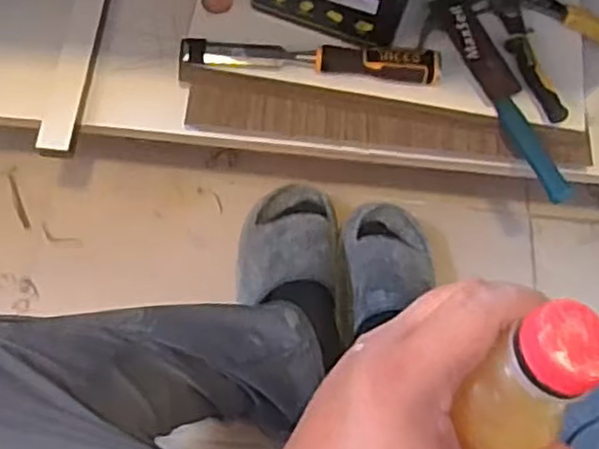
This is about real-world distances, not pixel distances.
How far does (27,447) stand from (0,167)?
534mm

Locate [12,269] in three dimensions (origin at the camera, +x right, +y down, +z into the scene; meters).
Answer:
(-0.344, 0.050, 0.841)

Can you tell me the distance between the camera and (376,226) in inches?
33.23

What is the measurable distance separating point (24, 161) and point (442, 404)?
0.75m

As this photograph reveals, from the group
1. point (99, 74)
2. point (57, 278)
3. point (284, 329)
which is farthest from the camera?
point (57, 278)

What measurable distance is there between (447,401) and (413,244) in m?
0.59

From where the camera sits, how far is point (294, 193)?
0.86 meters

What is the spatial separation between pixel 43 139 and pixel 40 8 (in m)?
0.18

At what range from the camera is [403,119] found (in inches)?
29.40

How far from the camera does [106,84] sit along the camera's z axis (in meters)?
0.77

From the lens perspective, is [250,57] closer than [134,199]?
Yes

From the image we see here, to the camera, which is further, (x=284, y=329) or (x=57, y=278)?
(x=57, y=278)

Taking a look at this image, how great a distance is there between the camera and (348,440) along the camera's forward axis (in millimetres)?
271

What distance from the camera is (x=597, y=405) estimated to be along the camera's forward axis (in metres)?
0.61

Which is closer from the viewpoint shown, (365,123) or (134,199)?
(365,123)

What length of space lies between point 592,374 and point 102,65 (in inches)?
26.28

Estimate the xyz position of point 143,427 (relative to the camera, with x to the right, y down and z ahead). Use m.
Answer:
(-0.123, 0.156, 0.568)

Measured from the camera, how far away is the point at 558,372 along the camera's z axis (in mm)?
238

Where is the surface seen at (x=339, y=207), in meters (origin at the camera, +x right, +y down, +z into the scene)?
(0.052, -0.026, 0.924)

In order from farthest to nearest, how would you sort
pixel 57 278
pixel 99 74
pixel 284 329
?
pixel 57 278 → pixel 99 74 → pixel 284 329

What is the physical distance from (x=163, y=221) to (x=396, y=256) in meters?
0.29

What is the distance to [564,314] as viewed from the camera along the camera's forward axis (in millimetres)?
246

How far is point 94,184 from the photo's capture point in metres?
0.88
